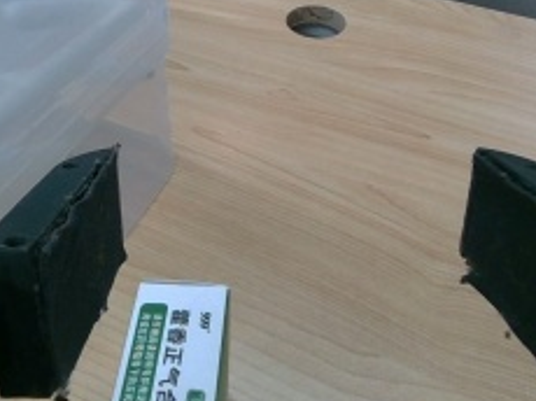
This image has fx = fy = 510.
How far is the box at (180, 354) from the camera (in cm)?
13.9
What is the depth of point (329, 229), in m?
0.277
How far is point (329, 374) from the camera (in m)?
0.224
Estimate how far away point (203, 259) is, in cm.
26.3
